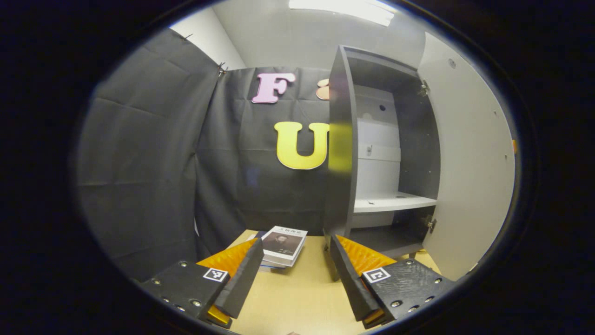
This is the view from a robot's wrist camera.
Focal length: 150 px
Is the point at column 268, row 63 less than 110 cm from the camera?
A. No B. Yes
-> A. No
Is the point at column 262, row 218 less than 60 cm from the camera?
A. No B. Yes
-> A. No
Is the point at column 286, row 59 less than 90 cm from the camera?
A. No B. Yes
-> A. No
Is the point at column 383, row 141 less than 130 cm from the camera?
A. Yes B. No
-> A. Yes
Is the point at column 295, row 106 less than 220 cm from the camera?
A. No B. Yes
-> B. Yes
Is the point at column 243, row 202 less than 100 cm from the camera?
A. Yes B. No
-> A. Yes
